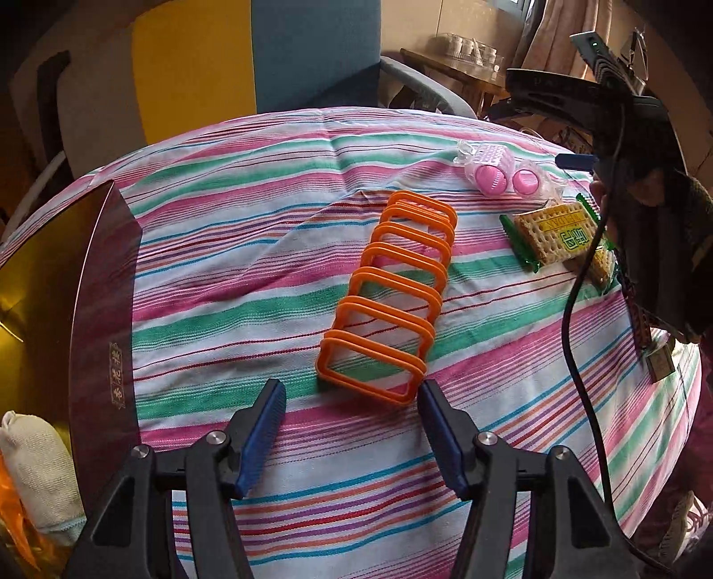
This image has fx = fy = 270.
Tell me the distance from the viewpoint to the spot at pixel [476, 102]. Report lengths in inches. 21.4 inches
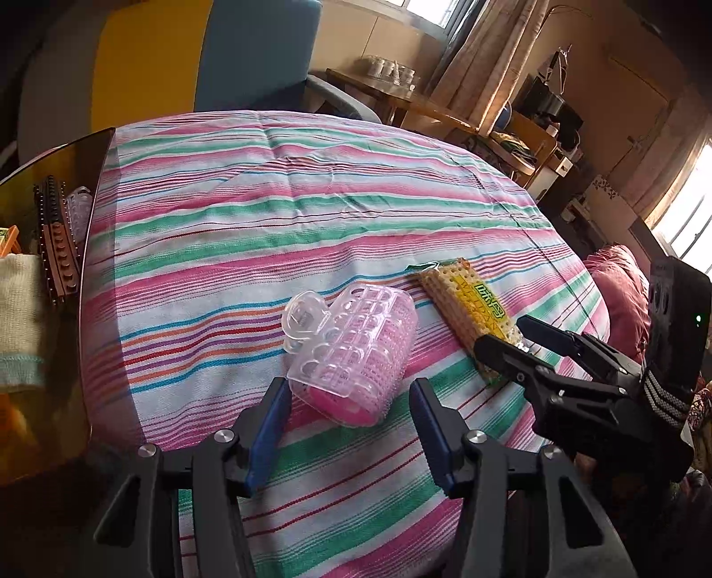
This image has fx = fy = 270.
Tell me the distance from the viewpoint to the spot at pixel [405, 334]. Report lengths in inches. 5.2 inches
